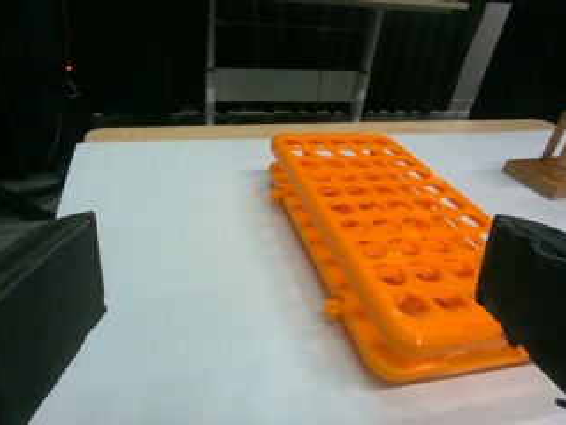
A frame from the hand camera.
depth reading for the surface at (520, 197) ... 427 millimeters
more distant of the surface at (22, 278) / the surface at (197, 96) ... the surface at (197, 96)
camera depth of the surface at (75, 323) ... 73 millimeters
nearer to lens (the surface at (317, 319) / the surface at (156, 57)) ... the surface at (317, 319)
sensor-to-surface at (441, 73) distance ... 2630 millimeters
